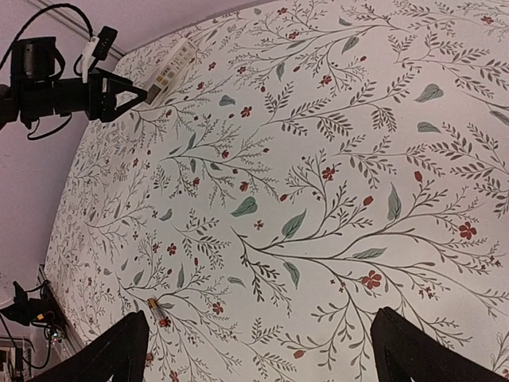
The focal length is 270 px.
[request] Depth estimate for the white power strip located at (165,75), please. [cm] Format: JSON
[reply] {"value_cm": 45.5}
